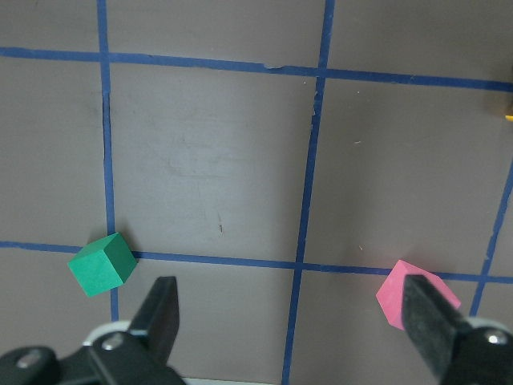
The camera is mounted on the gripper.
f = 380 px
Input: What is the fingertip distance to the green cube seen at [102, 266] in millimeters? Answer in JSON.
Output: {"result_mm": 336}
Input: For the pink cube seen at [389, 296], what's the left/right correction for the gripper in millimeters? Answer in JSON. Count right as positive.
Output: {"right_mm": 136}
Input: Teleop check — nudging the hand 200 mm forward, would it still be short of the pink cube seen at [389, 296]? Answer in JSON.
Output: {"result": true}
